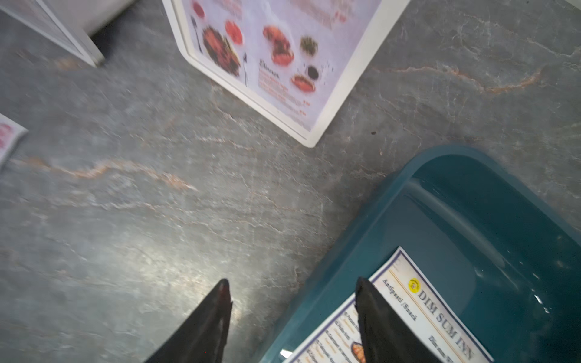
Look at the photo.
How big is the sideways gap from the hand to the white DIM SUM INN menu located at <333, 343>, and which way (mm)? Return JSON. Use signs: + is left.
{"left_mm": -40}
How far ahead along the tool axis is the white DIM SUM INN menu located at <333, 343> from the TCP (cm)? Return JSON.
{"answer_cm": 4.7}
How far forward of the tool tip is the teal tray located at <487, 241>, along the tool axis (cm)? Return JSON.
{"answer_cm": 10.1}
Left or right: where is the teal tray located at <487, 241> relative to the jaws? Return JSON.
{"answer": "right"}
